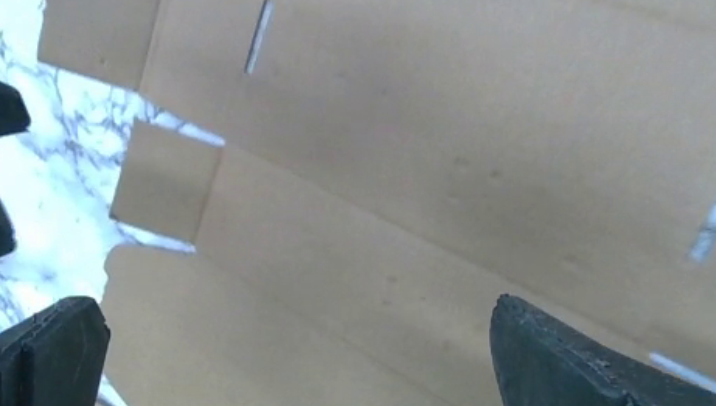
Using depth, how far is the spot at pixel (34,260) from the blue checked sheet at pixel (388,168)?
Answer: Not in frame.
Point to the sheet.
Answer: (525,114)
